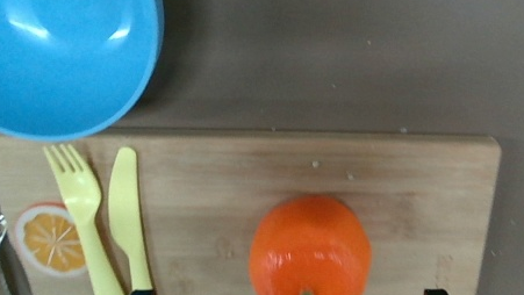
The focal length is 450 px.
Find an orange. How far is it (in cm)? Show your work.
Pixel: (309, 257)
Opposite edges: (251, 248), (369, 268)
Size in the image = √((369 - 251)² + (268 - 248)²) = 120 px
True size ≈ 7.0 cm
Distance from the camera = focal length · true size / size in the image = 450 · 7.0 / 120 = 26.2 cm
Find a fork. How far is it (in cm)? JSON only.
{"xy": [74, 175], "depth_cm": 28.5}
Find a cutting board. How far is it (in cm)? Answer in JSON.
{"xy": [421, 191], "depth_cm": 29.1}
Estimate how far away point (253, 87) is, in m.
0.28
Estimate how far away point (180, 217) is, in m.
0.30
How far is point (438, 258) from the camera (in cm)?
31.0
